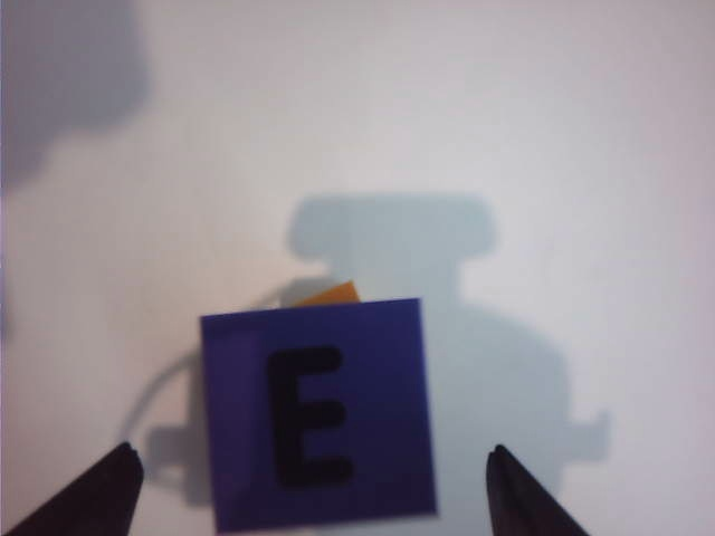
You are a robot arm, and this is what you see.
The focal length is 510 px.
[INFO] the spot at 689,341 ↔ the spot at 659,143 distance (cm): 8.6
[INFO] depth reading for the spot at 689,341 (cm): 21.8
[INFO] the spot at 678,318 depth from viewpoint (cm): 21.8
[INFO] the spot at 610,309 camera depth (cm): 21.8
